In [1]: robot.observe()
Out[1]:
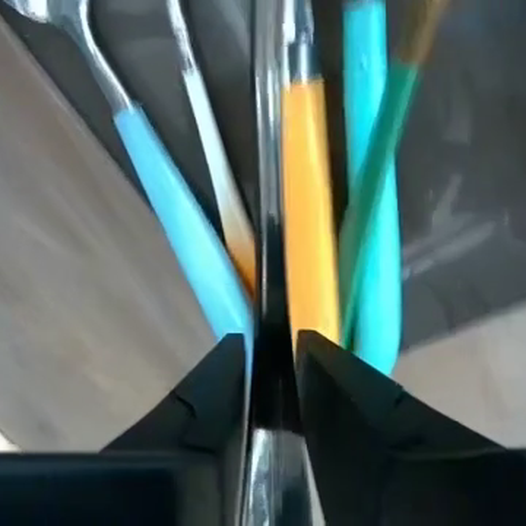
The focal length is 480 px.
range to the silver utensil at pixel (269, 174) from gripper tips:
4.3 cm
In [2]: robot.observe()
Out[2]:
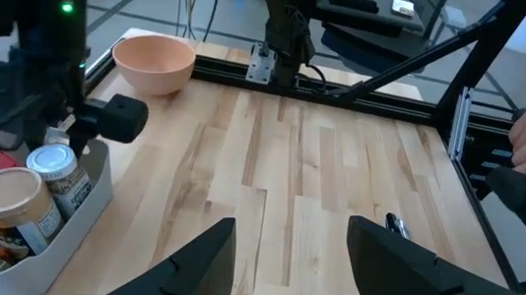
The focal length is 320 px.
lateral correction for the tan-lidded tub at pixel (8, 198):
Left
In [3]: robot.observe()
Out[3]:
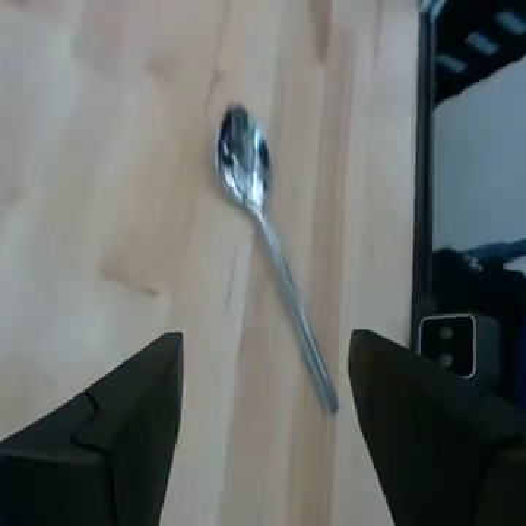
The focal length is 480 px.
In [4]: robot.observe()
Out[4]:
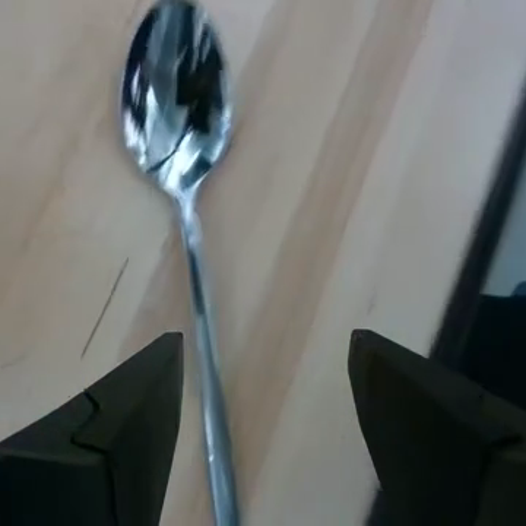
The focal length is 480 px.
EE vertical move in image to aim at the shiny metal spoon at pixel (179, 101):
Up
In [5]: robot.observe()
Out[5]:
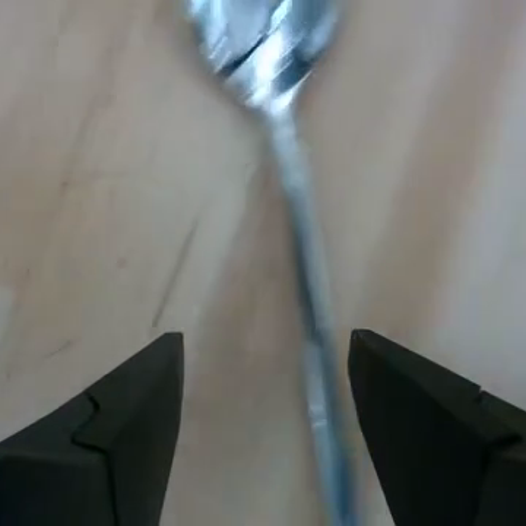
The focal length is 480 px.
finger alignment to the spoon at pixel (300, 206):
1.0 cm right, 2.6 cm up
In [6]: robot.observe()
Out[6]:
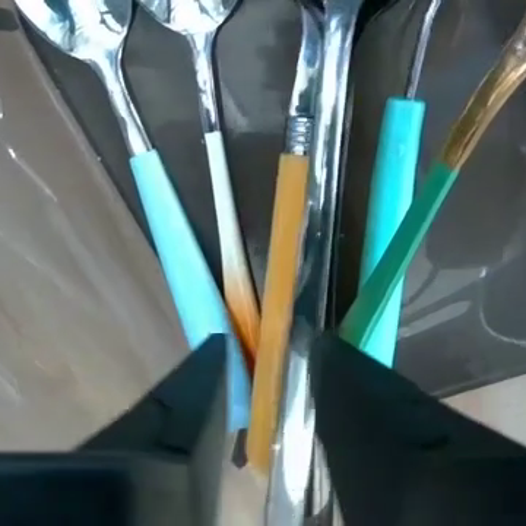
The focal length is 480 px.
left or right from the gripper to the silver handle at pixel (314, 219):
Right
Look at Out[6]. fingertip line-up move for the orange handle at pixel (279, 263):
0.3 cm right, 1.7 cm up
